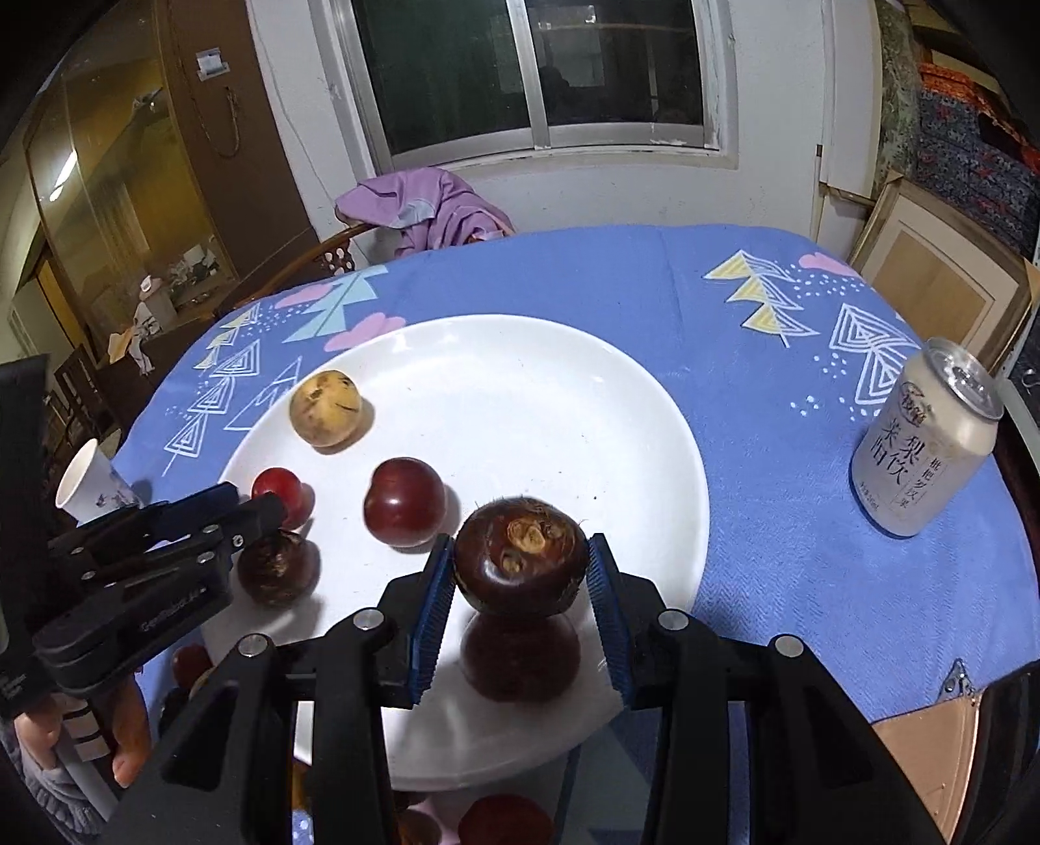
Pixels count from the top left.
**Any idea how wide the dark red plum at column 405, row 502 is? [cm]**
Approximately 3.5 centimeters.

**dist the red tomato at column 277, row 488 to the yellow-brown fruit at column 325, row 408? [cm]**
Approximately 5.5 centimeters.

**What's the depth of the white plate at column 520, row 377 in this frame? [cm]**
Approximately 23.5 centimeters.

